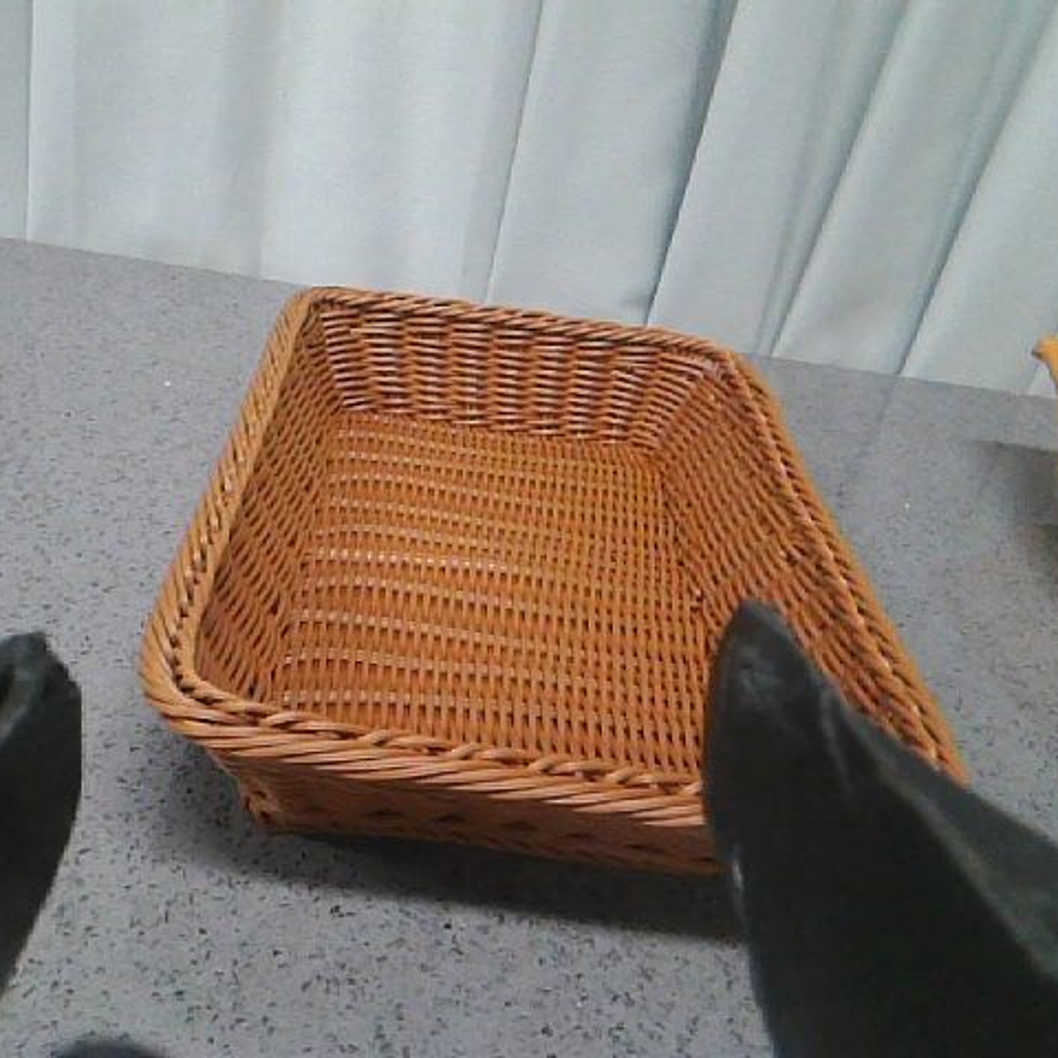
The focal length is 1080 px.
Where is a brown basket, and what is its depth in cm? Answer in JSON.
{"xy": [486, 596], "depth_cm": 44.8}
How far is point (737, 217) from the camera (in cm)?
71.9
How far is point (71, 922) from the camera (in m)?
0.30
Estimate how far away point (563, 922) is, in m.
0.33
